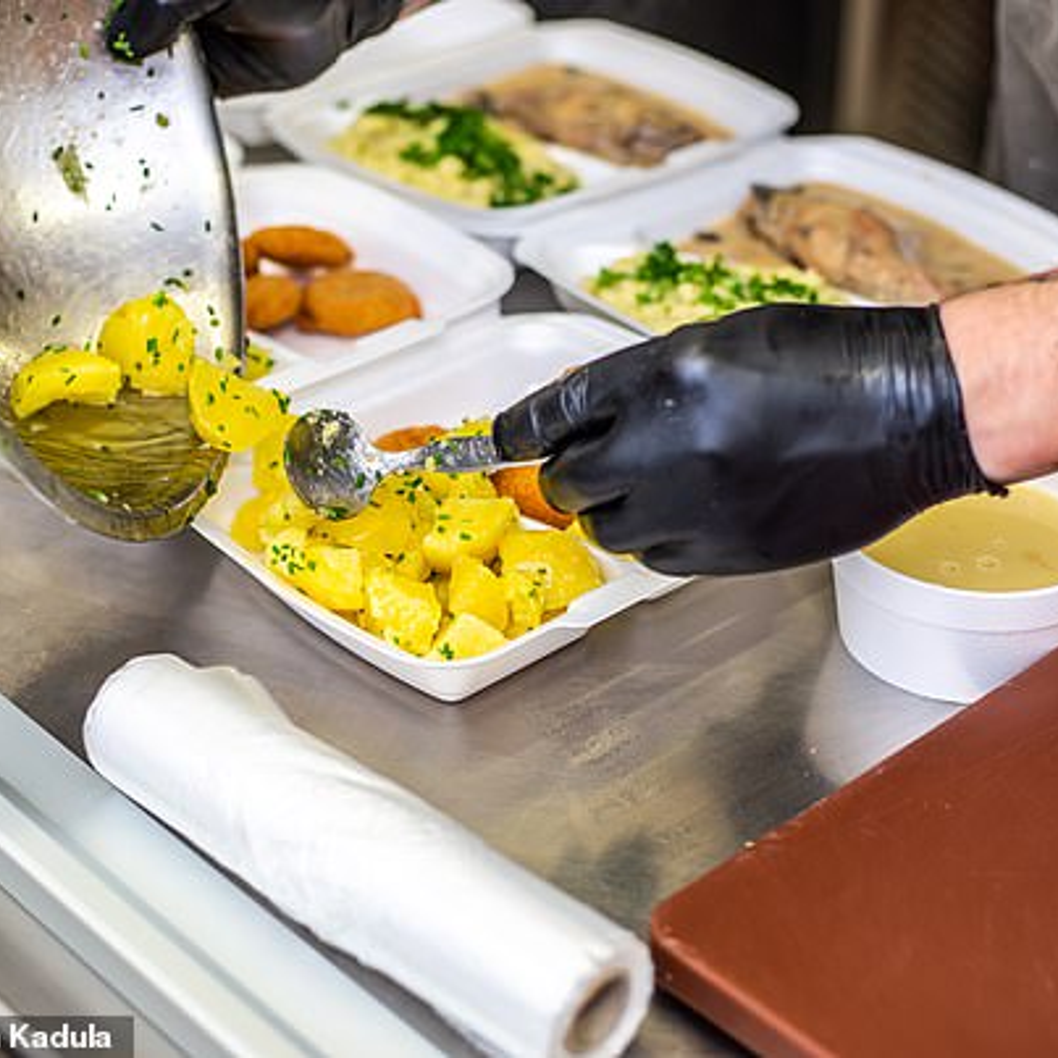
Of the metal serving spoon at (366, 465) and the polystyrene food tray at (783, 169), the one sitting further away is the polystyrene food tray.
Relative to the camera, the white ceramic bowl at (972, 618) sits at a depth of 44 inches.
